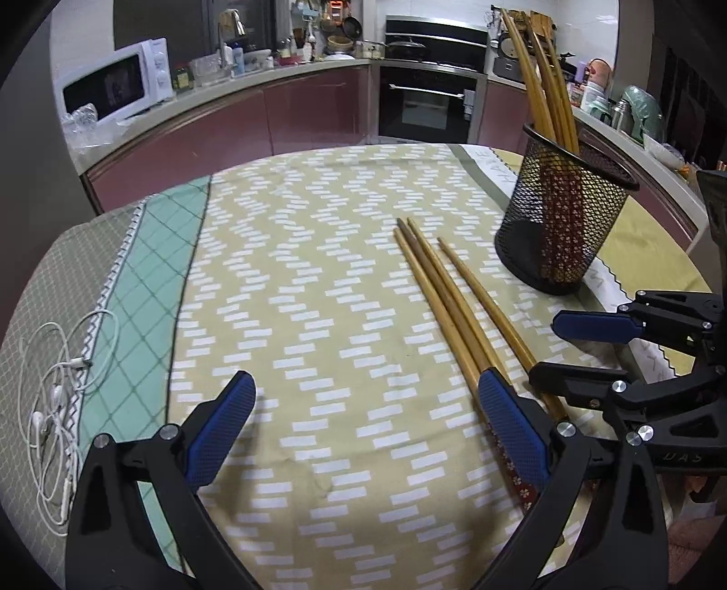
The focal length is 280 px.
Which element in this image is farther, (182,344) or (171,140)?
(171,140)

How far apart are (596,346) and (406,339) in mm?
134

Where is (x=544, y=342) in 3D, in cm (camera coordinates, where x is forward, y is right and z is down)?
(14.3, 10.8, 3.0)

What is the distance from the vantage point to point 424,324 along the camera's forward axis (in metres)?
0.153

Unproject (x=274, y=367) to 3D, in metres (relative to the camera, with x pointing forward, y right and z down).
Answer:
(0.133, -0.046, 0.038)

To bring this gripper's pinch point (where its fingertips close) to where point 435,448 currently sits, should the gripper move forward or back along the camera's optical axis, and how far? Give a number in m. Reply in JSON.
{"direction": "back", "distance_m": 0.022}

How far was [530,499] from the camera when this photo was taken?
0.273 feet

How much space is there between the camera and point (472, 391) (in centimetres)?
12.5

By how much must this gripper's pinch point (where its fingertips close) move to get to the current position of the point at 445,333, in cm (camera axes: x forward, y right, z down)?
(1.5, 4.3, -1.3)

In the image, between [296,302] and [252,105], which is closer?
[296,302]

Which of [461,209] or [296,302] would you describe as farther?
[461,209]

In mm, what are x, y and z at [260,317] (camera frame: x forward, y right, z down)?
(153, -60, 14)

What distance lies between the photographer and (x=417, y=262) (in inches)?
7.11

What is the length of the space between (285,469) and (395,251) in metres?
0.150

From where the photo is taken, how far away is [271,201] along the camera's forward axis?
0.226m

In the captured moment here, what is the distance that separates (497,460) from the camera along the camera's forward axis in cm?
10.2

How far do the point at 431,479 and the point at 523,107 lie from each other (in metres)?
2.323

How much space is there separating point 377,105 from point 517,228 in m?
2.263

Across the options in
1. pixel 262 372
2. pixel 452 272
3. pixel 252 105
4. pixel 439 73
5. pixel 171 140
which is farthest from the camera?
pixel 439 73

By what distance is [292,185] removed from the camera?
0.238 meters

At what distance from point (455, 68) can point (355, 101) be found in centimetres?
80.7

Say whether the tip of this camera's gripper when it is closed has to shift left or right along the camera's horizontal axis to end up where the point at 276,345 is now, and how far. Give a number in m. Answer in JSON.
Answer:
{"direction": "left", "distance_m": 0.047}

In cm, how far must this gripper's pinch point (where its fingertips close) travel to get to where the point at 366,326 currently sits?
2.7

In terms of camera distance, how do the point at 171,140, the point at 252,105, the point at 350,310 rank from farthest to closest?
the point at 252,105
the point at 171,140
the point at 350,310

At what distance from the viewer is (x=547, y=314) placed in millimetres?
156

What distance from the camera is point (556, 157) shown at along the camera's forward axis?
0.377ft

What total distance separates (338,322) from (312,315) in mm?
15
